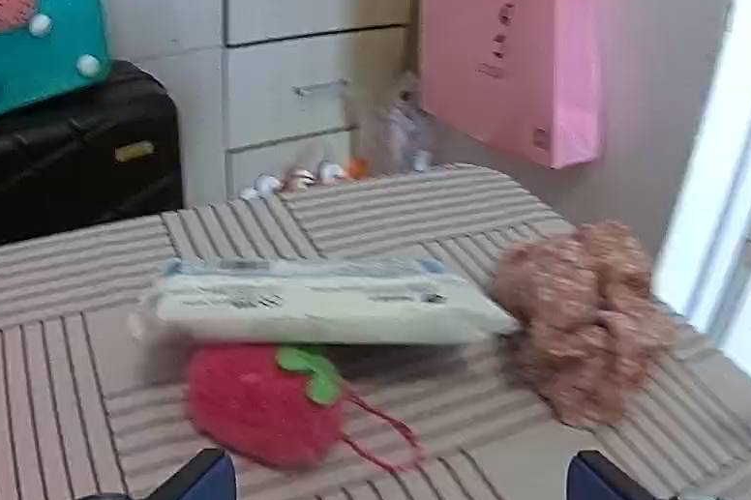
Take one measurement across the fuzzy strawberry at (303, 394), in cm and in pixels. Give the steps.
Real size ≈ 4.1 cm
Opposite edges: (303, 468), (304, 348)
Size in pixels = √((304 − 303)² + (468 − 348)²) = 120 px
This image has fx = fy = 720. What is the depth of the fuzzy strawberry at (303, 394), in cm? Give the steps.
Depth = focal length × real size / size in pixels = 720 × 4.1 / 120 = 24.6 cm
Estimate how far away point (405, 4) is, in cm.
116.9
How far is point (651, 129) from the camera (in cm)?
79.1
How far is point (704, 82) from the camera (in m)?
0.703
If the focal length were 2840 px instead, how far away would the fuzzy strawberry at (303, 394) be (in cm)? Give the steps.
Depth = focal length × real size / size in pixels = 2840 × 4.1 / 120 = 97.0 cm
